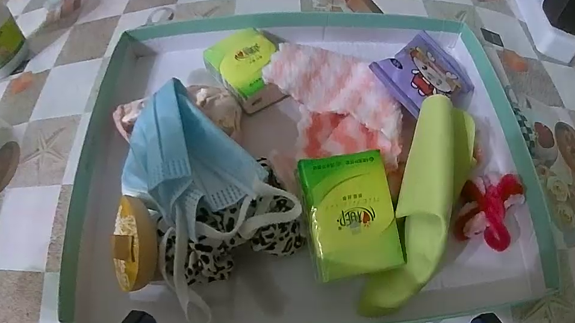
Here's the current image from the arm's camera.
1. Would the green tissue pack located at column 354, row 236 slide through a gap that the tray located at column 270, row 296 only barely fits through?
yes
2. If a robot planned a grasp for the tray located at column 270, row 296 assuming it was the size of the green tissue pack, would it underestimate or overestimate the object's width?
underestimate
3. Using screen coordinates where y increases downward, is the dy needed to move a cursor from the purple cartoon packet located at column 421, row 70 to the green tissue pack positive or negative?
positive
4. To find the purple cartoon packet located at column 421, row 70 in a copy of this photo rotated 180 degrees, should you look on the left or right?
left
